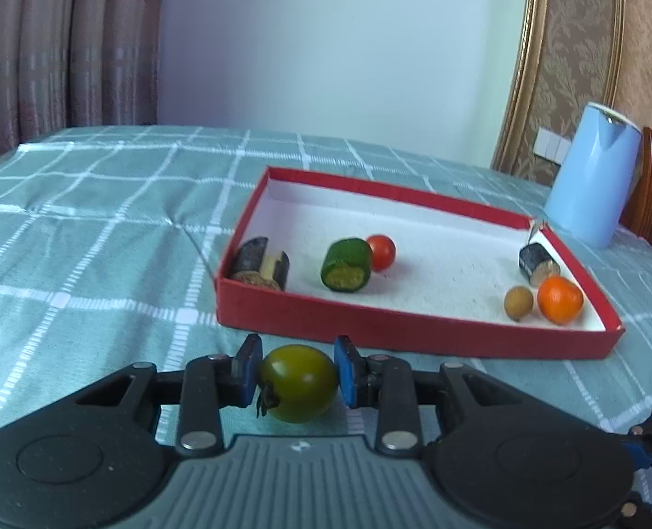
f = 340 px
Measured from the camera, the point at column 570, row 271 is 0.28 m away.
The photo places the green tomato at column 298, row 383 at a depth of 0.12 m.
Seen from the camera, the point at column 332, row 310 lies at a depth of 0.17 m.
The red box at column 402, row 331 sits 0.18 m from the camera.
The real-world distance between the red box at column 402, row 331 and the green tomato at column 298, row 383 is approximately 0.08 m.
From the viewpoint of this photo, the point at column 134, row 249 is 0.22 m away.
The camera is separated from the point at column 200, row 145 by 0.43 m.
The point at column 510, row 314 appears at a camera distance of 0.24 m.
